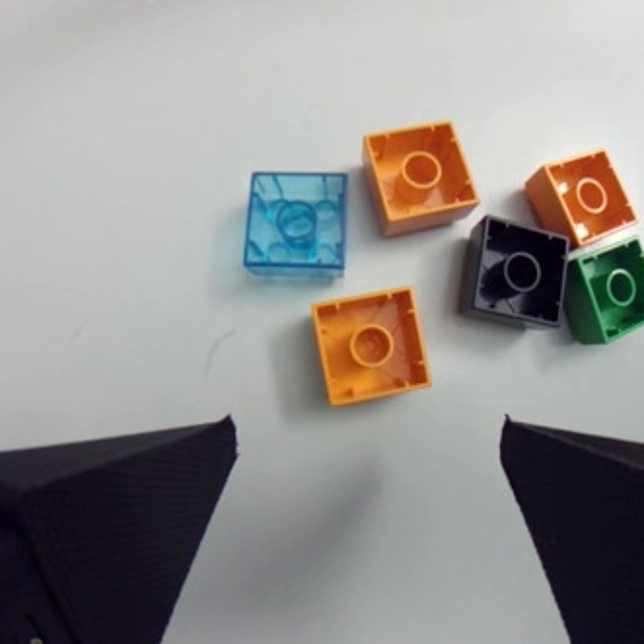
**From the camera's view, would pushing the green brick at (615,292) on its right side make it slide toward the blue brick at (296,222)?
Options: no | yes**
yes

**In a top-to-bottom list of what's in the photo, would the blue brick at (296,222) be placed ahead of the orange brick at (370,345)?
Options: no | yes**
yes

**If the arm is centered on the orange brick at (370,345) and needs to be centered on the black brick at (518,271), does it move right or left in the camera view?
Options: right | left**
right

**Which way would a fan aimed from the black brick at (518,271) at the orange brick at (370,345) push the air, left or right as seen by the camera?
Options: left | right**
left

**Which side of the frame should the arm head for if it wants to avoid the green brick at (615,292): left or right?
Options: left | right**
left

